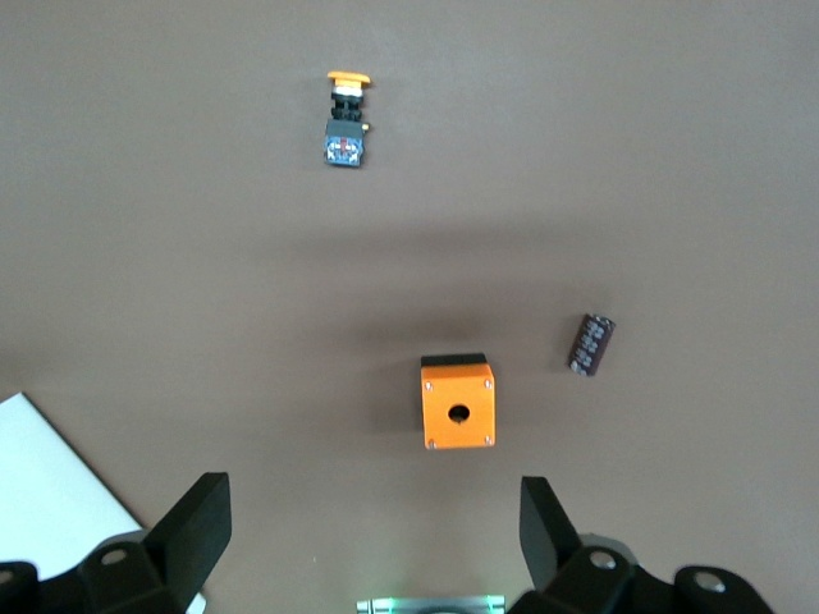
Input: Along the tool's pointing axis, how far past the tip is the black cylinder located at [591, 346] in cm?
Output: about 35.5 cm
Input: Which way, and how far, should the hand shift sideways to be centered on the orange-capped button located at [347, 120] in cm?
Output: left 4.6 cm
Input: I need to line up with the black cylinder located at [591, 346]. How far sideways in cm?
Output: right 20.3 cm
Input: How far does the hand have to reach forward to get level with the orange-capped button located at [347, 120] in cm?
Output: about 31.3 cm
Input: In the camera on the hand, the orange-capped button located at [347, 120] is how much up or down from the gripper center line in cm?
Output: up 19.7 cm
